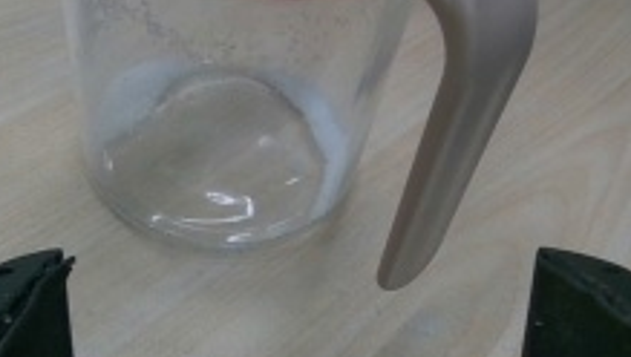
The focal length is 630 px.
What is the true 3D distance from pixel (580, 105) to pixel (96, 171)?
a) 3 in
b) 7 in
b
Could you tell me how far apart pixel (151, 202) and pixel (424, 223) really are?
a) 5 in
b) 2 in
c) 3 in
c
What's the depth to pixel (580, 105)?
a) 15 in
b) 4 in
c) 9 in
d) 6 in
c
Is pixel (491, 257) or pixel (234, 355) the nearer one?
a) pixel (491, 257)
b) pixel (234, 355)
b
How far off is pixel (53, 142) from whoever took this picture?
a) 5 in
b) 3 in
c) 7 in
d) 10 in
c
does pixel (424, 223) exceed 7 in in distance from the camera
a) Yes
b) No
b
